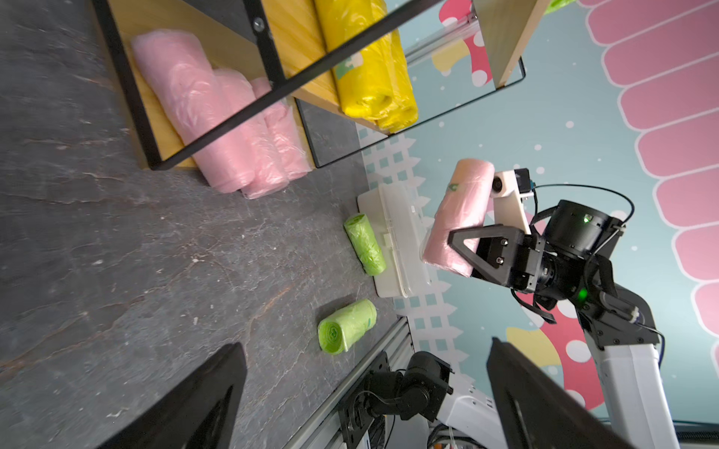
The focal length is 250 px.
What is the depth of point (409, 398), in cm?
41.6
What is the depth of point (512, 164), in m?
0.67
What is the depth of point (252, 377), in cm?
27.8
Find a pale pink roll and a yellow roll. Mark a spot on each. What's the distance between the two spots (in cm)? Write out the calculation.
Pale pink roll: pixel (463, 208), depth: about 30.7 cm
Yellow roll: pixel (345, 16), depth: about 21.2 cm
Gap in the image plane: about 20.2 cm
Depth gap = 30.7 - 21.2 = 9.5 cm
Straight-line distance = sqrt(gap in the image plane^2 + depth gap^2) = sqrt(20.2^2 + 9.5^2) = 22.3 cm
